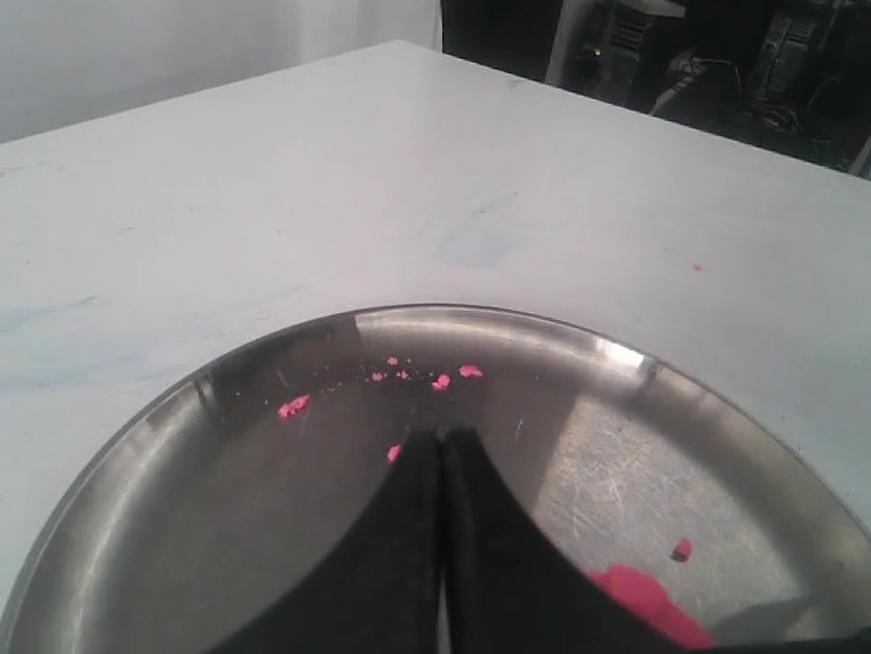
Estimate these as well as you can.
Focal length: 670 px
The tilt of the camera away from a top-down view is 53°.
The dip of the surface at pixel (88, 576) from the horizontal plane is 30°.
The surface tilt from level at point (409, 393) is 1°.
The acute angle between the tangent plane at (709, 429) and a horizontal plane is 30°.
